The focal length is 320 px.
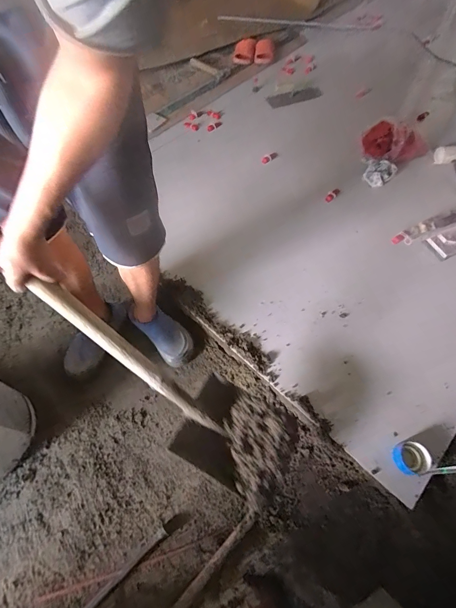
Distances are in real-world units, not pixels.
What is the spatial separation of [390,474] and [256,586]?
1.346ft

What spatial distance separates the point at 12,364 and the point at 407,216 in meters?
1.448

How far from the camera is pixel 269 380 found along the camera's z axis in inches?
35.20

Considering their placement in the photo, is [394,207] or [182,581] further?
[394,207]

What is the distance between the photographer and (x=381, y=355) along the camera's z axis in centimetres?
93.0

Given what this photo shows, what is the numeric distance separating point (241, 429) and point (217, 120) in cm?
134.2

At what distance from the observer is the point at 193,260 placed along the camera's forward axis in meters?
1.426

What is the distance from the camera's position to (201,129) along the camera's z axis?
57.35 inches

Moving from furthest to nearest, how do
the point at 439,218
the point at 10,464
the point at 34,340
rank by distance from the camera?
the point at 439,218
the point at 34,340
the point at 10,464

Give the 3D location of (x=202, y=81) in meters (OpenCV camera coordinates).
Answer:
(-0.136, -1.159, 1.649)

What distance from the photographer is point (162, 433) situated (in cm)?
88.4

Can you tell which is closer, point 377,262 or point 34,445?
point 34,445

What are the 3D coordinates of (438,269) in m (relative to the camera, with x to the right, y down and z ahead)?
(0.719, -0.119, 1.077)

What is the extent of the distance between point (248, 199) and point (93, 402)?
3.339 ft

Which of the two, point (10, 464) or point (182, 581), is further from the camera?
point (10, 464)

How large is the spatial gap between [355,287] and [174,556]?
2.939 feet

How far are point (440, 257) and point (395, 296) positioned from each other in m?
0.215

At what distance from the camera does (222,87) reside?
1616 mm

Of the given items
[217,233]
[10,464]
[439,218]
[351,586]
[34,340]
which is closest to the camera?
[351,586]

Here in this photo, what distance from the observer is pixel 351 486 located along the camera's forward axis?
79.9cm

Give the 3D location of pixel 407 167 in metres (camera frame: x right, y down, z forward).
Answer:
(0.732, -0.559, 1.292)

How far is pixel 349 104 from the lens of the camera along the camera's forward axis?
1.478m

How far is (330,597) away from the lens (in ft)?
2.323
